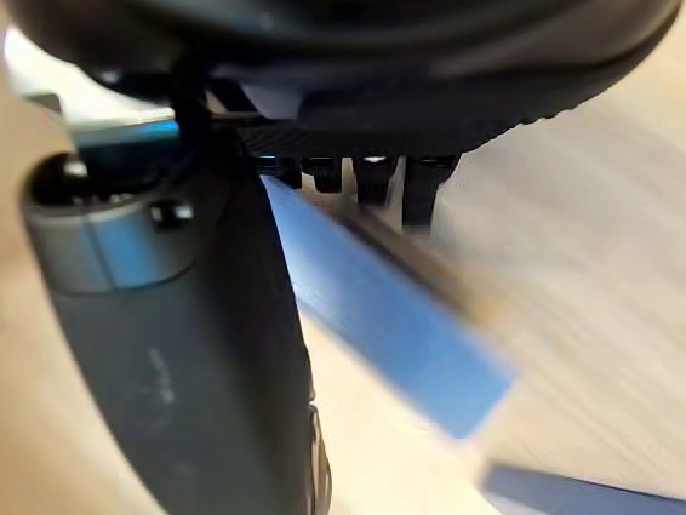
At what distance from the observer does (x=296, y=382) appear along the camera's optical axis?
2.94 inches

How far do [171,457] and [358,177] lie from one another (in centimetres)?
9.1

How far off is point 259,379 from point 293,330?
16 mm

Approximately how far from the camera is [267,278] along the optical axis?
2.58 inches

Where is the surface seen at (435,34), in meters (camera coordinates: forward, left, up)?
(0.044, -0.011, 0.026)

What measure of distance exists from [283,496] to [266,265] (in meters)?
0.05

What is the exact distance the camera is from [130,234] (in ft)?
0.15

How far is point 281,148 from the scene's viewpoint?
7.4 cm

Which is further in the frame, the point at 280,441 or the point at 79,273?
the point at 280,441

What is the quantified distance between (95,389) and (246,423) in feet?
0.08

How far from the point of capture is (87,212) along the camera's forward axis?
0.05 metres

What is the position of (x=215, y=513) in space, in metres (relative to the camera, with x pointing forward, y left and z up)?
(0.069, 0.024, -0.049)

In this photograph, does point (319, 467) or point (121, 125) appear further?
point (319, 467)

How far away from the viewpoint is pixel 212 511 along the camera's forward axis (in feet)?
0.23

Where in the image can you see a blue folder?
(388, 325)

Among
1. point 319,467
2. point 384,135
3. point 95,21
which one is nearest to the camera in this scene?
point 95,21

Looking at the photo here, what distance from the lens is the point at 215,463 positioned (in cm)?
6.3

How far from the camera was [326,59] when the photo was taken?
0.05 meters
